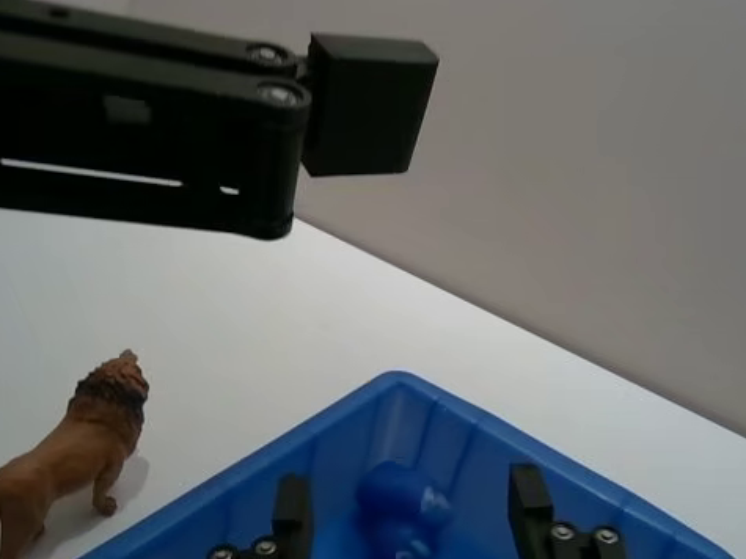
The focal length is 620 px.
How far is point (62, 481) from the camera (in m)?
0.257
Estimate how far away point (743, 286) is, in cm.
43.2
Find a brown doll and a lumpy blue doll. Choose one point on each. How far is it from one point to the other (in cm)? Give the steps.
Brown doll: at (58, 462), depth ≈ 25.6 cm
Lumpy blue doll: at (399, 517), depth ≈ 28.6 cm
Difference in the image plane ≈ 14.6 cm
Depth difference = 28.6 − 25.6 = 3.0 cm
Straight-line distance = √(difference in the image plane² + depth difference²) = √(14.6² + 3.0²) = 14.9 cm
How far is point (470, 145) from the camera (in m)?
0.518
